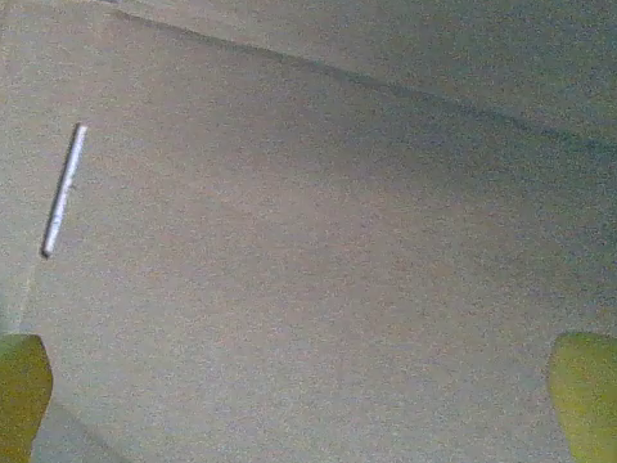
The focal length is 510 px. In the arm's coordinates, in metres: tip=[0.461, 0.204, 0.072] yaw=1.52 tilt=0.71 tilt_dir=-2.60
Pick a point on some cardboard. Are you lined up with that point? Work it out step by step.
Cardboard: at (320, 268)
Where the gripper would land if lowered straight down: (384, 312)
Error right in the picture ≈ -0.020 m
Error up in the picture ≈ 0.012 m
Picture right, in the arm's axes = (cos(yaw), sin(yaw)) = (cos(1.52), sin(1.52)) = (0.051, 0.999)
Picture up, in the arm's axes = (-sin(yaw), cos(yaw)) = (-0.999, 0.051)
Move = error right × picture right + error up × picture up = -0.020 × (0.051, 0.999) + 0.012 × (-0.999, 0.051) = (-0.013, -0.019) m
Goal = tip + move = (0.461, 0.204) + (-0.013, -0.019) = (0.448, 0.185) m
Length of the move = √((-0.013)² + (-0.019)²) = 0.023 m
Lined up (within 0.02 m)? 0.023 ≥ 0.02, so no
